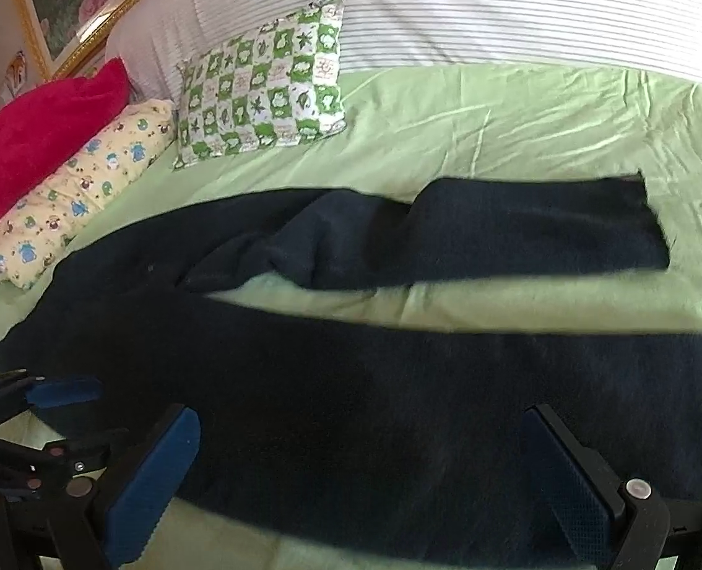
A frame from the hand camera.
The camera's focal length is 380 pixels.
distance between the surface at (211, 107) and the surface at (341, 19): 24.7 centimetres
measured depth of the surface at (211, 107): 54.1 centimetres
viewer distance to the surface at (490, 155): 34.9 centimetres
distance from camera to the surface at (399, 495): 13.4 centimetres
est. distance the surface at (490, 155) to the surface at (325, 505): 34.0 centimetres
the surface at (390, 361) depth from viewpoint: 19.0 centimetres
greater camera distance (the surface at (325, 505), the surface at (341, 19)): the surface at (341, 19)
